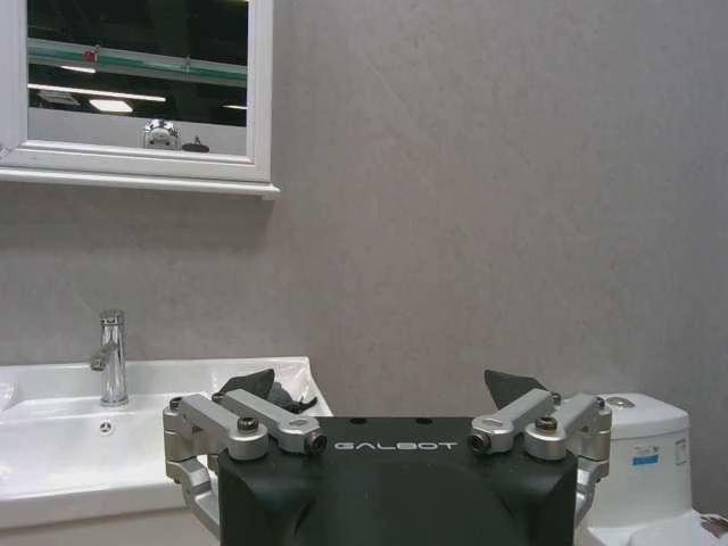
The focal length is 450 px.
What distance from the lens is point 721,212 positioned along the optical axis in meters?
1.364

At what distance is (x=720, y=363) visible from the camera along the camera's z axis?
1.402 metres

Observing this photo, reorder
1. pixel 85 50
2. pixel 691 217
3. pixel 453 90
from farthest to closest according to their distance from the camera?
1. pixel 691 217
2. pixel 453 90
3. pixel 85 50

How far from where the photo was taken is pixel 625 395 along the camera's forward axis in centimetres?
127.7

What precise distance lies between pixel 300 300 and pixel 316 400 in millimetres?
267

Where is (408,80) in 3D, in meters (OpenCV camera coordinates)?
(0.123, -0.473, 1.069)

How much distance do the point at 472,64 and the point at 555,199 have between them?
42.0 cm

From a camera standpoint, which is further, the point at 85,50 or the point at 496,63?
the point at 496,63

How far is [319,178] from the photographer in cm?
102.7

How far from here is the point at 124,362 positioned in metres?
0.879

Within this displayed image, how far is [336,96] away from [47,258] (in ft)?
2.308

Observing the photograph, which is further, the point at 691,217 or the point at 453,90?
the point at 691,217

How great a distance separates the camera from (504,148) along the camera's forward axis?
1153 mm

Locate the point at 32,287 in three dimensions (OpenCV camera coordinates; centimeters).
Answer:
(-65.3, 2.3, 88.5)

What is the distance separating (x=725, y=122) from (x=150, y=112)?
5.284 ft

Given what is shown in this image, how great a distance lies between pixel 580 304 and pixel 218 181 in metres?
1.012

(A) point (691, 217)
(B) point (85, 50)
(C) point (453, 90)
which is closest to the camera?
(B) point (85, 50)

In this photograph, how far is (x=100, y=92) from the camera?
0.827 meters

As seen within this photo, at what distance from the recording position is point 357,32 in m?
1.026

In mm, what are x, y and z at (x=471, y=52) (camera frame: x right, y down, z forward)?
(286, -560, 1109)

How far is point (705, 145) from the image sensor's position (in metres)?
1.333

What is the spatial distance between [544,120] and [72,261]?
118.1 cm
